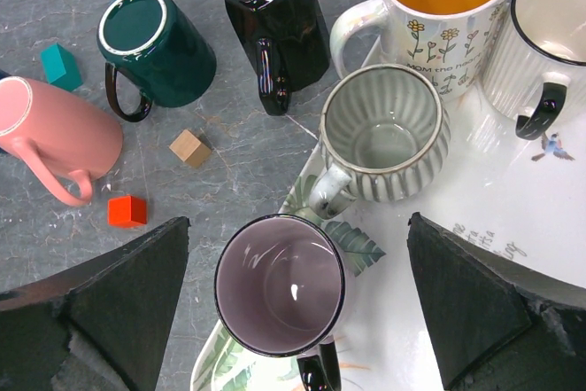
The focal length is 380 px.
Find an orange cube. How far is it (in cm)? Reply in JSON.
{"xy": [127, 207], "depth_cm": 36.3}
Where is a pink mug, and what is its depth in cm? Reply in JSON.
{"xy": [54, 130], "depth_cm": 34.0}
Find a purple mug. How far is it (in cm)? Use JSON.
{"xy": [283, 277], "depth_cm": 32.8}
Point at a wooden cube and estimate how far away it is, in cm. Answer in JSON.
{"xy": [189, 149], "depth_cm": 36.6}
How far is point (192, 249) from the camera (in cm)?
36.4
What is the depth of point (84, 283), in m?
0.083
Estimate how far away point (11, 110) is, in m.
0.324
